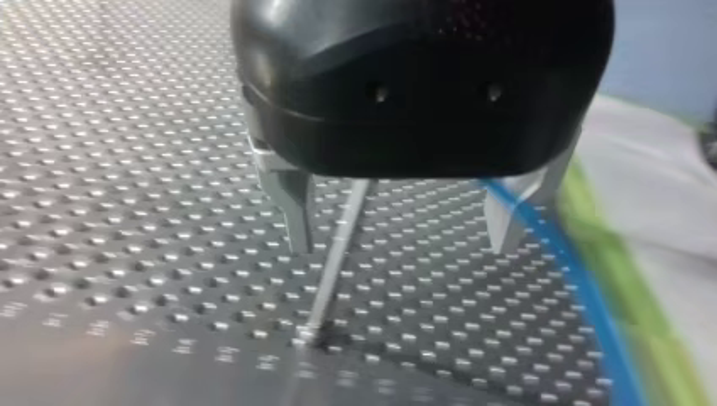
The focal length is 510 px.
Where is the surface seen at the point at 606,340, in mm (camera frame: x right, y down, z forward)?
(154, 78, 329)

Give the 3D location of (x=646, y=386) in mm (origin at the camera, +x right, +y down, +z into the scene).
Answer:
(168, 100, 307)

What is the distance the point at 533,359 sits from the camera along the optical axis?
29.9cm

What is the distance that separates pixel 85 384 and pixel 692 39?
1096 millimetres

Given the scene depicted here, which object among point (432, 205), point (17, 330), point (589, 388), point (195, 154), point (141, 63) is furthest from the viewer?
point (141, 63)

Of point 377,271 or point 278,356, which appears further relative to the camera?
point 377,271

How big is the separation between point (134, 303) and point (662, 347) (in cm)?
32.4

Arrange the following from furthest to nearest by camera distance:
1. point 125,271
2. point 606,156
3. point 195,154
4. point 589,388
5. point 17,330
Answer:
1. point 606,156
2. point 195,154
3. point 589,388
4. point 125,271
5. point 17,330

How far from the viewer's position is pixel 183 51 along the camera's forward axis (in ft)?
1.71

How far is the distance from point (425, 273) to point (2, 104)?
32.1 cm

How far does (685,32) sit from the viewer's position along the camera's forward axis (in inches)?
36.80

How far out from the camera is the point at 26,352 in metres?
0.22

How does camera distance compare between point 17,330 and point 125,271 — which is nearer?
point 17,330

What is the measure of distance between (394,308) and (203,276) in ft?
0.36

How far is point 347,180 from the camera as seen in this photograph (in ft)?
1.31

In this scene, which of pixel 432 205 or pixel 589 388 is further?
pixel 432 205

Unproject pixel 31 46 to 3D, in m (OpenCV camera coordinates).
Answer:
(-0.289, -0.150, 0.446)

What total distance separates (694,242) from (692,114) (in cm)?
51.7

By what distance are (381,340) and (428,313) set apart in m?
0.04

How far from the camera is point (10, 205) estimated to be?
289mm

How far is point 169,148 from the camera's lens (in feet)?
1.23

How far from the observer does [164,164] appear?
1.172ft

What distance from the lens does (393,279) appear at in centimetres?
32.2
